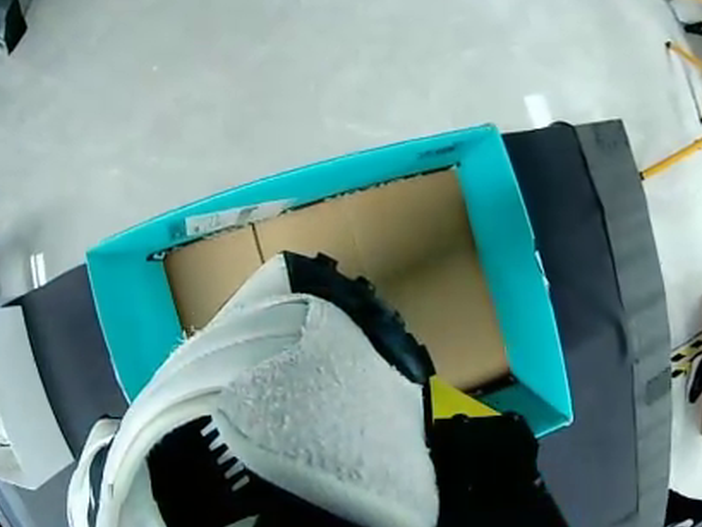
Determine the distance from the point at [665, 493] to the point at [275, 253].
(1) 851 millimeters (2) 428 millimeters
(1) 851 millimeters

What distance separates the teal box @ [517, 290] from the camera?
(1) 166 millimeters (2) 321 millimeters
(2) 321 millimeters

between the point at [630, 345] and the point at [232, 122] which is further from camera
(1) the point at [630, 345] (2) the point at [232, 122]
(2) the point at [232, 122]

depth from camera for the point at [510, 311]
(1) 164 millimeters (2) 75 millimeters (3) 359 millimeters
(3) 359 millimeters

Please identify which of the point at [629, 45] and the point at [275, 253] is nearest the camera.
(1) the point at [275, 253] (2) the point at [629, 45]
(1) the point at [275, 253]

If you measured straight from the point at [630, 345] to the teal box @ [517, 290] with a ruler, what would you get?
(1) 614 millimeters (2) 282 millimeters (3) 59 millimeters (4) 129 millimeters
(2) 282 millimeters

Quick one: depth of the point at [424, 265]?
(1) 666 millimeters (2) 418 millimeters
(2) 418 millimeters

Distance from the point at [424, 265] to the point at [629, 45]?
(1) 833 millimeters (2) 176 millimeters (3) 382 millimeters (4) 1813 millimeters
(4) 1813 millimeters

